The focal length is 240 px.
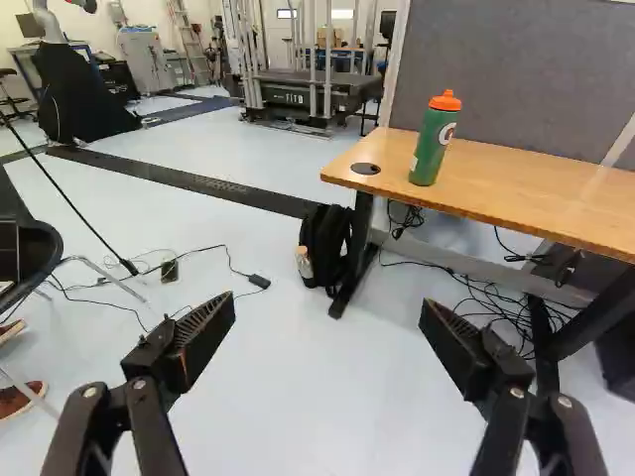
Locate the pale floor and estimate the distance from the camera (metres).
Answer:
(297, 398), 0.861 metres

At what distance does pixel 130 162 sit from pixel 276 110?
1.800 meters

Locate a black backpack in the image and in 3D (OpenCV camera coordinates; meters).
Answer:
(325, 248), at (-0.001, 0.002, 1.082)

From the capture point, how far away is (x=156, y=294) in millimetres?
1174

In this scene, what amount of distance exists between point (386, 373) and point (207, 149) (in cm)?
287.2

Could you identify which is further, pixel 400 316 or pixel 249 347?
pixel 400 316

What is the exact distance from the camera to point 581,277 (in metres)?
1.099

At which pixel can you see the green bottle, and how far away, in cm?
[433,138], 55.5 cm

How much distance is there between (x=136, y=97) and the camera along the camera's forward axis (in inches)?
172.80

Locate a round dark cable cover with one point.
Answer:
(366, 169)

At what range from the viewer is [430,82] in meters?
0.913

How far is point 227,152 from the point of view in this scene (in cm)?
260.3

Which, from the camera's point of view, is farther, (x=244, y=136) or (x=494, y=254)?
(x=244, y=136)

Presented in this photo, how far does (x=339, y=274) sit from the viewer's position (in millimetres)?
1245

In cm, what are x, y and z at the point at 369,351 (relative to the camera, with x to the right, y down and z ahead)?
(18.3, 43.8, 99.3)

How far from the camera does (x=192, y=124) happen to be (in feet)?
11.211

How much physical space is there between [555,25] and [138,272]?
1.959 metres

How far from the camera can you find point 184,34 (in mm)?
4893

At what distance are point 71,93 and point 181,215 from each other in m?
2.245

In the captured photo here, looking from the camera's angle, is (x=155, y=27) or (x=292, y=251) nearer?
(x=292, y=251)

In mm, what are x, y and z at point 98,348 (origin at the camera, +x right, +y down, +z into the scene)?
(-955, 423, 962)
